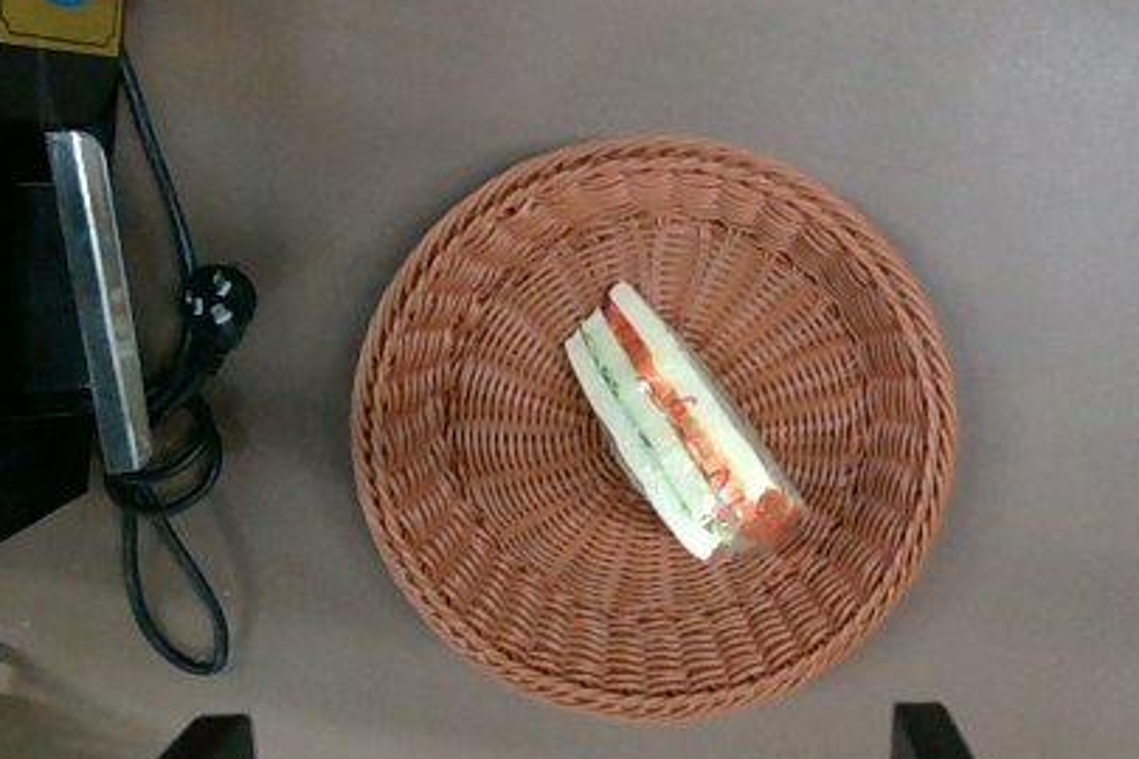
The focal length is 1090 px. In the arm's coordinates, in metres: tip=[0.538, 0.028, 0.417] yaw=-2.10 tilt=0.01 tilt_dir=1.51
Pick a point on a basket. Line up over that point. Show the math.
Basket: pixel (513, 529)
Where the gripper would land: (694, 343)
Error right in the picture ~ -0.099 m
Error up in the picture ~ -0.108 m
Picture right, in the arm's axes = (cos(yaw), sin(yaw)) = (cos(-2.10), sin(-2.10)) = (-0.505, -0.863)
Picture up, in the arm's axes = (-sin(yaw), cos(yaw)) = (0.863, -0.505)
Move = error right * picture right + error up * picture up = -0.099 * (-0.505, -0.863) + (-0.108) * (0.863, -0.505) = (-0.043, 0.140) m
New position = tip + move = (0.538, 0.028) + (-0.043, 0.140) = (0.495, 0.168) m
Length of the move = sqrt((-0.043)**2 + 0.140**2) = 0.146 m
Lined up before the move (within 0.02 m)? 0.146 >= 0.02, so no
